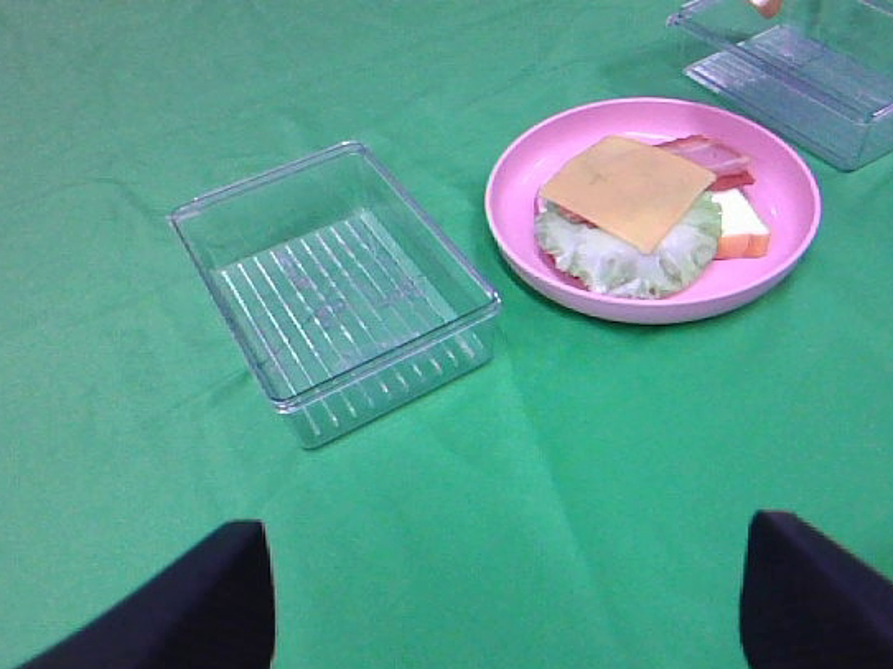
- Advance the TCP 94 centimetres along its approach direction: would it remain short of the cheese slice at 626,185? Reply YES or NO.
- NO.
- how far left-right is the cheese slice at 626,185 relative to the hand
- Just about 8.4 centimetres to the right.
